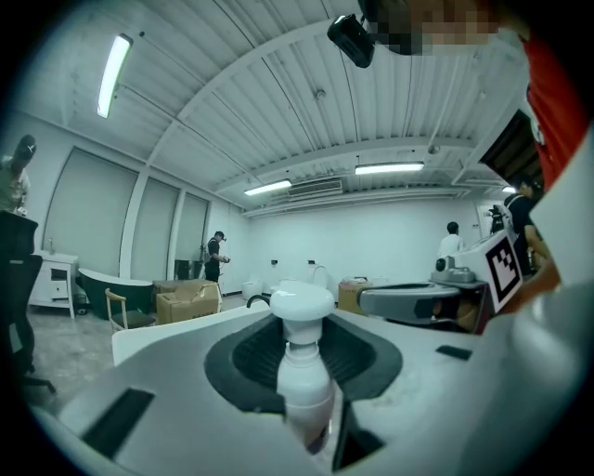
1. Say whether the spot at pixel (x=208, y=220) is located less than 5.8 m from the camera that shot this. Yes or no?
yes
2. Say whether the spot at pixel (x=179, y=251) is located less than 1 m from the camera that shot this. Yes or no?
no
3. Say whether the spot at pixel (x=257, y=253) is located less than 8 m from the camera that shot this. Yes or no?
yes
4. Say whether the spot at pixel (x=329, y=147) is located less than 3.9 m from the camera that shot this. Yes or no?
yes
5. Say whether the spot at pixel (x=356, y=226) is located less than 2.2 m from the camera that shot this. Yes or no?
no
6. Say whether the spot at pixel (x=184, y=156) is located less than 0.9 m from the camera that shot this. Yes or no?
no
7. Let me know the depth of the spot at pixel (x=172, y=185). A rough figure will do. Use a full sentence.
The range from the camera to the spot at pixel (x=172, y=185) is 2.4 m.
